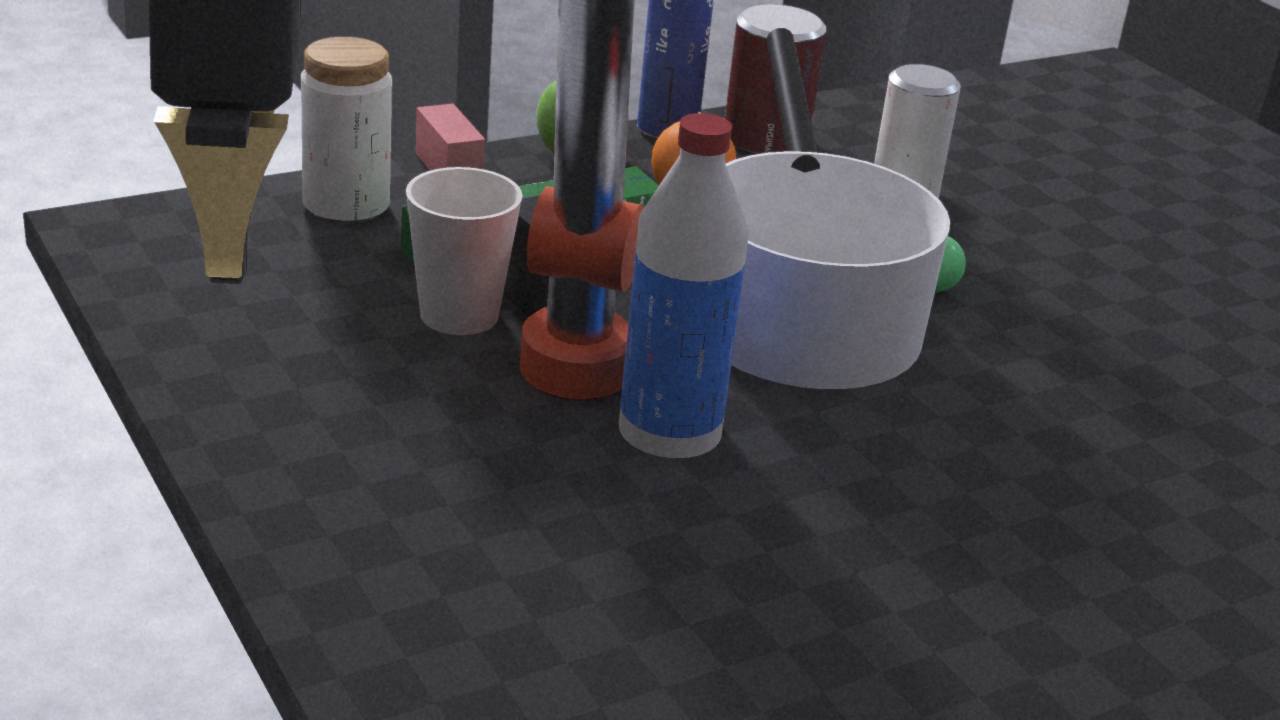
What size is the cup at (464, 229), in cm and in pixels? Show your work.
True span ≈ 11.4 cm
Opposite edges: (464, 167), (464, 334)
Span in pixels = 334 - 167 = 167 px
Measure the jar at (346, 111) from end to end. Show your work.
True span ≈ 13.5 cm
Opposite edges: (346, 37), (346, 223)
Span in pixels = 223 - 37 = 186 px
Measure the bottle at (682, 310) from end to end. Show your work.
True span ≈ 21.5 cm
Opposite edges: (664, 456), (708, 114)
Span in pixels = √((708 - 664)² + (456 - 114)²) = 345 px
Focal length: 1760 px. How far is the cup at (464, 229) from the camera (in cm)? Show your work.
Depth = focal length · true span / span in pixels = 1760 · 11.4 / 167 = 120.1 cm
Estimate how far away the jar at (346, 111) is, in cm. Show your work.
Depth = focal length · true span / span in pixels = 1760 · 13.5 / 186 = 127.7 cm
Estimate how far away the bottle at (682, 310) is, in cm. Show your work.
Depth = focal length · true span / span in pixels = 1760 · 21.5 / 345 = 109.7 cm
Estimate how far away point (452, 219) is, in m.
1.133
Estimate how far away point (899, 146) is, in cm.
131.1
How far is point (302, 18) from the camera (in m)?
3.312
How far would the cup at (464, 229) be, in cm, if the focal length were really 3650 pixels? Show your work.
Depth = focal length · true span / span in pixels = 3650 · 11.4 / 167 = 249.2 cm
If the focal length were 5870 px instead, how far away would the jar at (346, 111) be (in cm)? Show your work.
Depth = focal length · true span / span in pixels = 5870 · 13.5 / 186 = 426.0 cm
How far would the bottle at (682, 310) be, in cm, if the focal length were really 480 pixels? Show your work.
Depth = focal length · true span / span in pixels = 480 · 21.5 / 345 = 29.9 cm
